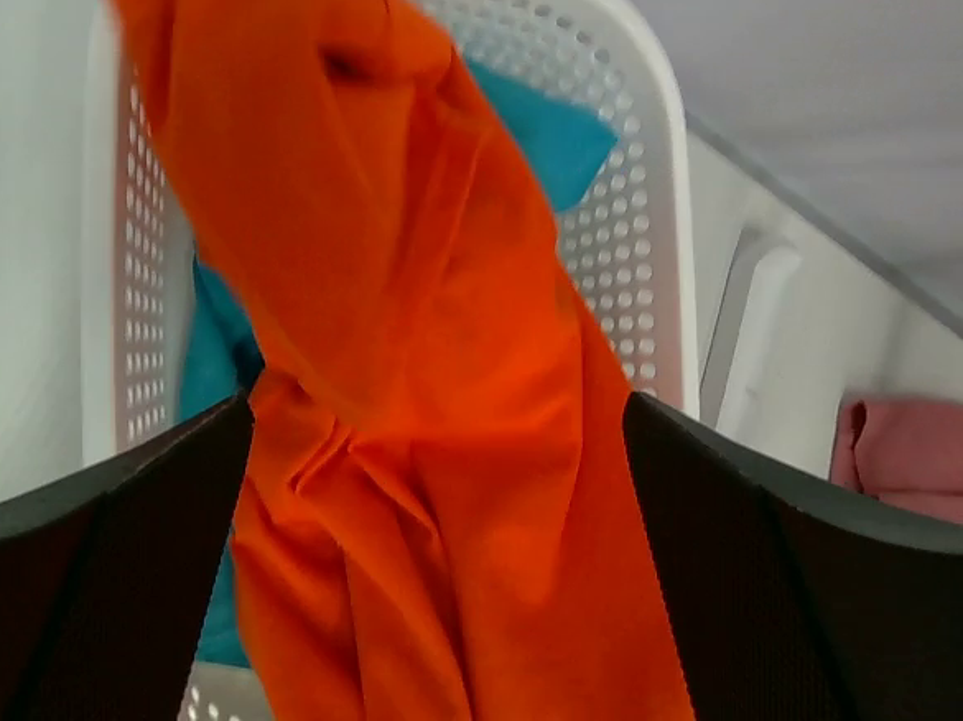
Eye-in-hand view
How far in front of the end effector tip, along its axis, is the red garment at pixel (441,548), in centimeters? Just the number.
Answer:
1.7
How much more must the gripper move forward for its fingers to be level with the basket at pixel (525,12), in centimeters? Just the number.
Answer:
20.7
Which way, and how far, should the hand shift sideways to be centered on the basket, in centimeters? Just the number. Use signs: + is left.
Answer:
-4.0
